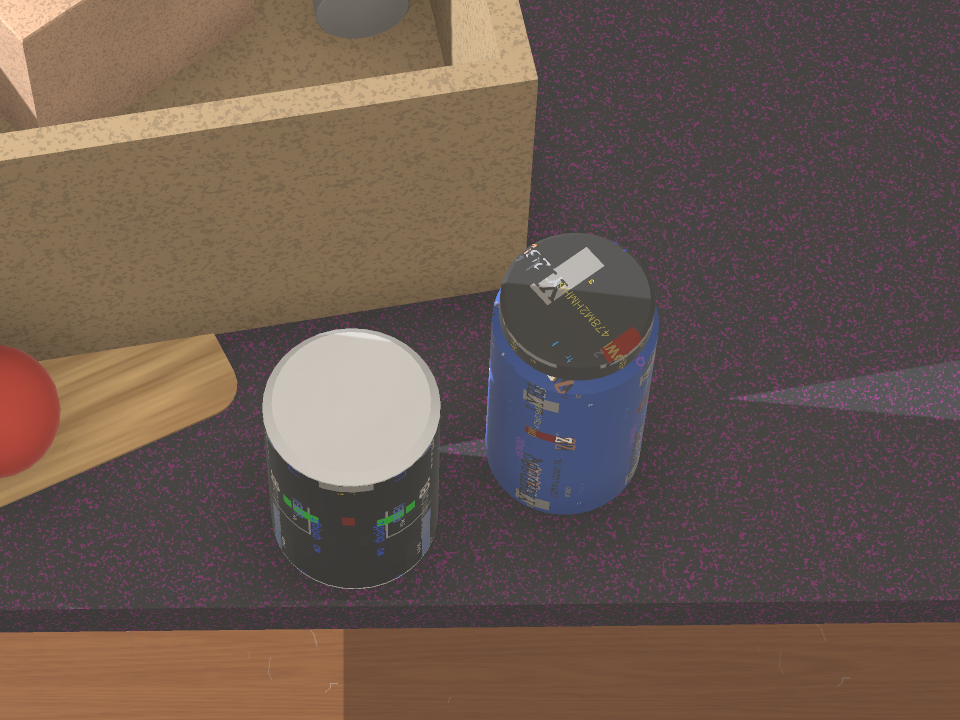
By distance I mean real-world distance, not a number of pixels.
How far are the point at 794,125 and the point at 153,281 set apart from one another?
0.33 meters

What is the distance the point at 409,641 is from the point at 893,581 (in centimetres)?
101.9

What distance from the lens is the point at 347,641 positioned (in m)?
2.29

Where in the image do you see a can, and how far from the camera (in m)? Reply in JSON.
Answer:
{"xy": [353, 457], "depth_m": 1.213}

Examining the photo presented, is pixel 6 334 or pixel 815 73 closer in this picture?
pixel 6 334

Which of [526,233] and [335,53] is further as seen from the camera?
[335,53]

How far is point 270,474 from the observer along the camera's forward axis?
1.26 m

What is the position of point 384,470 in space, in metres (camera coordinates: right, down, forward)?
(-0.039, 0.045, 1.212)

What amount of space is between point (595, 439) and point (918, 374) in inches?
7.40

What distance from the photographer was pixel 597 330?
1211mm

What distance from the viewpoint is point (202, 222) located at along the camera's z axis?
127.9cm

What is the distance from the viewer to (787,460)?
4.399ft

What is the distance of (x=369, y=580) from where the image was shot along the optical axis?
50.96 inches

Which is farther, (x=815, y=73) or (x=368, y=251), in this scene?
(x=815, y=73)

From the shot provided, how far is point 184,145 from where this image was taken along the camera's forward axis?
48.21 inches

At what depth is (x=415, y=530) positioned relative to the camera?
1276 millimetres

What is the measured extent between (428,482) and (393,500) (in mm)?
24

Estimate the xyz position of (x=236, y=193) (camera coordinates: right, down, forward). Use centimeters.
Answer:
(-10.4, -7.1, 126.4)
